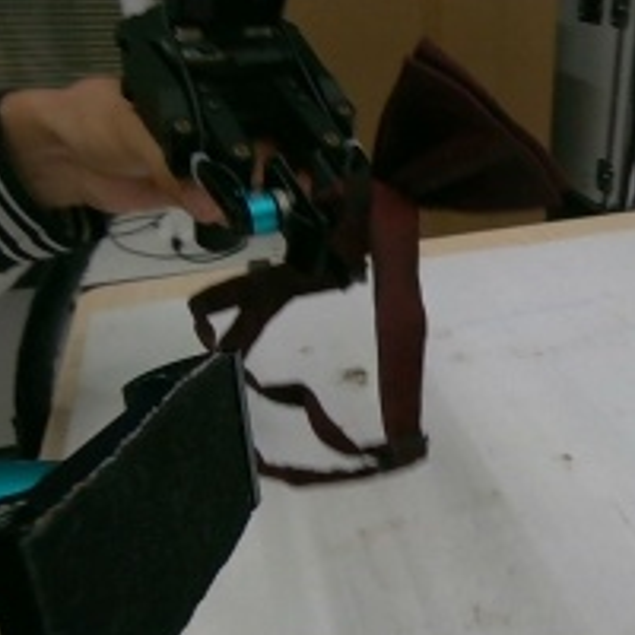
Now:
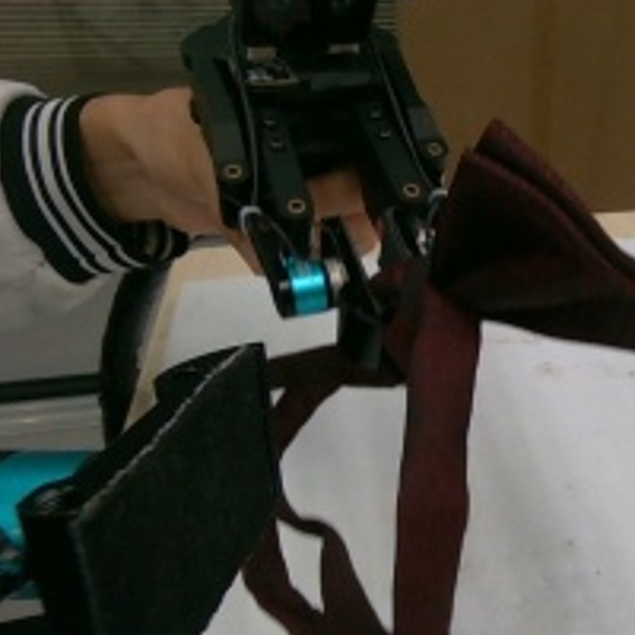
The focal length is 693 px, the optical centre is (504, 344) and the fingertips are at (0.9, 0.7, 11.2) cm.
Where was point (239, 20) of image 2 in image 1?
[173, 5]
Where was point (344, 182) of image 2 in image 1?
[265, 147]
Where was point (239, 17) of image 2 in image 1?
[173, 2]
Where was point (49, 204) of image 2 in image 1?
out of view
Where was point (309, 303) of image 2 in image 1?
[263, 223]
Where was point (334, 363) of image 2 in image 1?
[286, 277]
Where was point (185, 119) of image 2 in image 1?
[114, 99]
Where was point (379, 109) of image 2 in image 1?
[294, 81]
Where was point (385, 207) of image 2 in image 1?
[313, 152]
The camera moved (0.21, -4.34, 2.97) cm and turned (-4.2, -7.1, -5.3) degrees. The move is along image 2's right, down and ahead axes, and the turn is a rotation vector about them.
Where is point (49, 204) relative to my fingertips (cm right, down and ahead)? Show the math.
Same point in image 1: out of view, so can't triangulate
Depth ≈ 27.6 cm
Right of the camera ≈ -18.4 cm
Down from the camera ≈ -5.6 cm
From the fingertips = (right, down, depth) - fingertips = (-18.4, -5.6, 27.6) - (0.9, 0.7, 11.2) = (-19.3, -6.3, 16.4) cm
Would closing now pinch that exact spot? no
